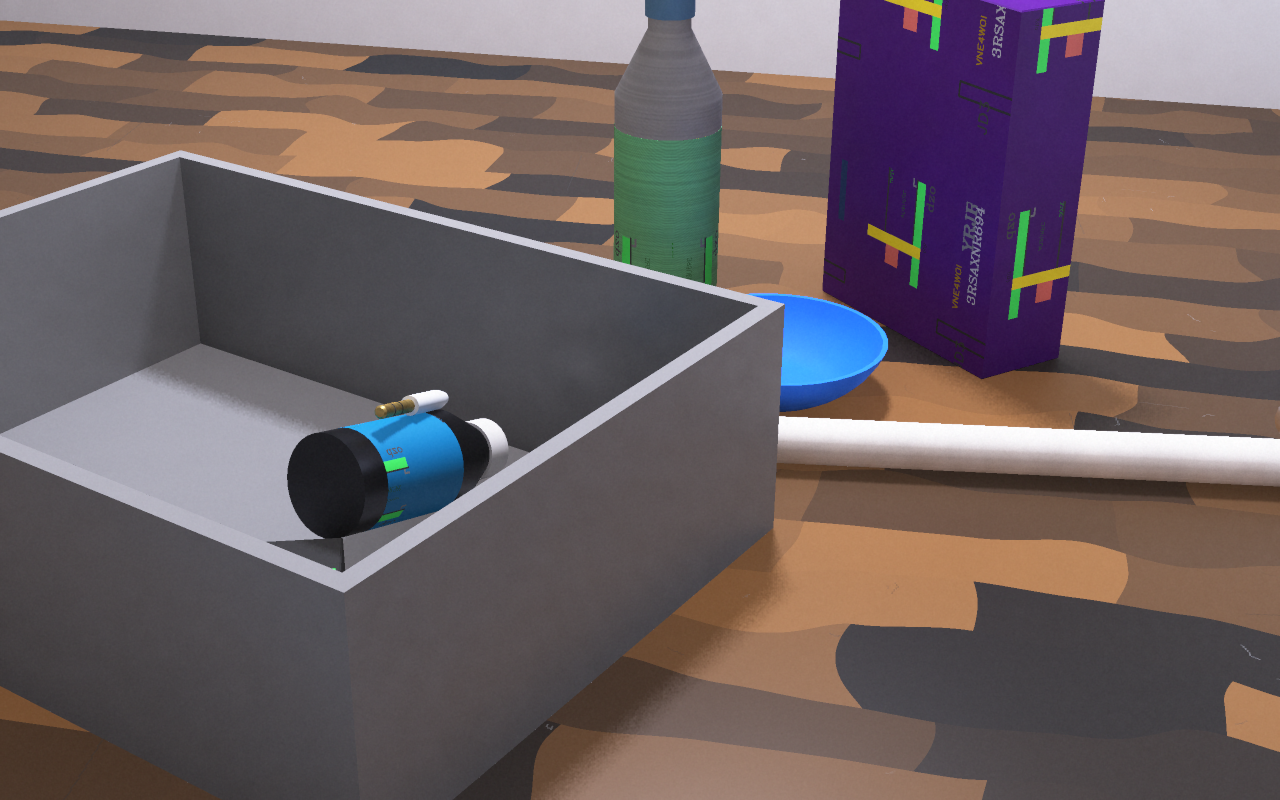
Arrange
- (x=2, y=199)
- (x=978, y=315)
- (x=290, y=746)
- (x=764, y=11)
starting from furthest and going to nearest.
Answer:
(x=764, y=11) → (x=2, y=199) → (x=978, y=315) → (x=290, y=746)

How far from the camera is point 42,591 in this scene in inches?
26.44

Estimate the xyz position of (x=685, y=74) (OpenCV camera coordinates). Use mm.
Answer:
(27, -193, 1009)

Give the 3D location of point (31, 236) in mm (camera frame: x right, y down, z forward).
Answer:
(-323, -87, 903)

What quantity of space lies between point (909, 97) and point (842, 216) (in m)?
0.107

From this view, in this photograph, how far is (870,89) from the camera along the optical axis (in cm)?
102.9

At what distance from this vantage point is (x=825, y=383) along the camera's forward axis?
918 millimetres

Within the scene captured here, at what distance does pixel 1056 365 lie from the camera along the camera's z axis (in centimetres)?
101.9

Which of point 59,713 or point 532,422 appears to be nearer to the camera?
point 59,713

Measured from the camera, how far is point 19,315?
0.910 m

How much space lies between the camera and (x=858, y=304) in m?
1.088

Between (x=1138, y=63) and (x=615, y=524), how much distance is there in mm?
995

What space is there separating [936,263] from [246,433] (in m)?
0.411

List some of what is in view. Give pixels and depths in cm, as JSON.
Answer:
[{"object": "bottle", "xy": [390, 470], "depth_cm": 77.3}]

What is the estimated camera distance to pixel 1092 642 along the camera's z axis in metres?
0.756

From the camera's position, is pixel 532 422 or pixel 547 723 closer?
pixel 547 723

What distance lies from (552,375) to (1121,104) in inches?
32.96

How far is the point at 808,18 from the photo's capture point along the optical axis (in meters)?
1.569
